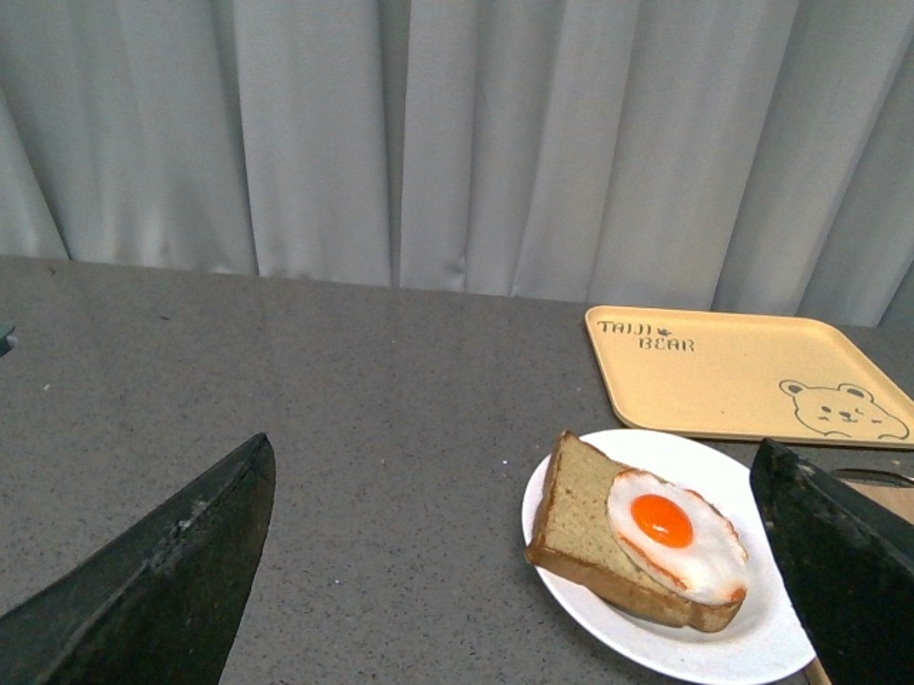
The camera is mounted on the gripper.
* **the egg from gripper fingertips:** 32.0 cm
* **required TCP move to reach the slice:** 6.4 cm right; 21.9 cm down; 17.0 cm forward
